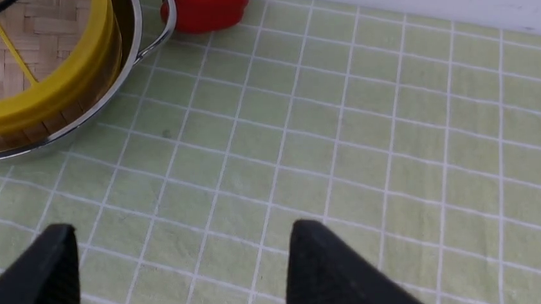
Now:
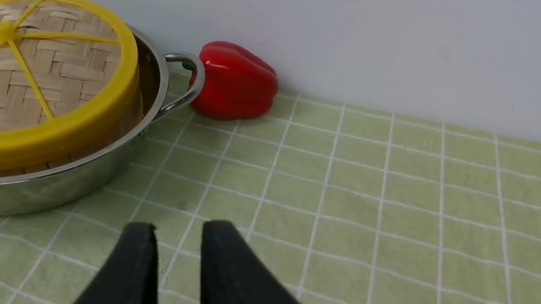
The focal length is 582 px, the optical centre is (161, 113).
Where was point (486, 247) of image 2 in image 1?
[430, 147]
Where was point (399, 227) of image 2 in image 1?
[356, 135]
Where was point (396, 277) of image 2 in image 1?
[350, 185]
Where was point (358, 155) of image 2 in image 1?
[323, 61]
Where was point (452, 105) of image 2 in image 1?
out of view
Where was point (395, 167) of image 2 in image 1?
[356, 70]
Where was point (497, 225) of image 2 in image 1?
[442, 123]
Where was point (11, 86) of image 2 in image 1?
out of view
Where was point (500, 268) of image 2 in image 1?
[440, 167]
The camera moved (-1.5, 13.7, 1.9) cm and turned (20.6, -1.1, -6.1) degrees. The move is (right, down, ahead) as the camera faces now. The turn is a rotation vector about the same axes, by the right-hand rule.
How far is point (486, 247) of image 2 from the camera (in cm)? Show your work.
In image 1: (430, 147)
Lens distortion: small
Corrected for the turn = (430, 147) rotated by (-20.6, 1.1, 6.1) degrees = (455, 407)
Disparity in y = 407 - 247 = 160 px
Pixels from centre = 407 - 113 = 294 px
Depth = (focal length · move down - pixels from centre · move ahead) / disparity = (582 · 13.7 - 294 · 1.9) / 160 = (7973.4 - 558.6) / 160 = 7414.8 / 160 = 46.3 cm
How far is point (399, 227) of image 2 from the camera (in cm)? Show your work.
In image 1: (356, 135)
Lens distortion: small
Corrected for the turn = (356, 135) rotated by (-20.6, 1.1, 6.1) degrees = (371, 382)
Disparity in y = 382 - 227 = 155 px
Pixels from centre = 382 - 113 = 269 px
Depth = (focal length · move down - pixels from centre · move ahead) / disparity = (582 · 13.7 - 269 · 1.9) / 155 = (7973.4 - 511.1) / 155 = 7462.3 / 155 = 48.1 cm
